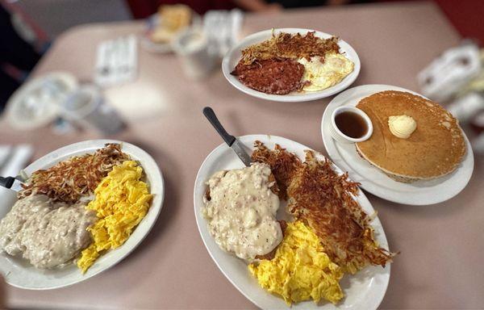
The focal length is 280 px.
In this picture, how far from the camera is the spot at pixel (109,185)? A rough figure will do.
Relative to the camera, the spot at pixel (109,185) sits at a depth of 15 inches.
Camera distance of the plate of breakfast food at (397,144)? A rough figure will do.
In this image, the depth of the plate of breakfast food at (397,144) is roughly 16 inches.
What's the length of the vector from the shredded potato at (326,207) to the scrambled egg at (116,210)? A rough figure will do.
The vector from the shredded potato at (326,207) to the scrambled egg at (116,210) has a length of 12 inches.
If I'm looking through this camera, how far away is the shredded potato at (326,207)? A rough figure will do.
Measured from the camera, the shredded potato at (326,207) is 16 inches away.
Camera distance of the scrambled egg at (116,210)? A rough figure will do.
The camera depth at the scrambled egg at (116,210) is 16 inches.
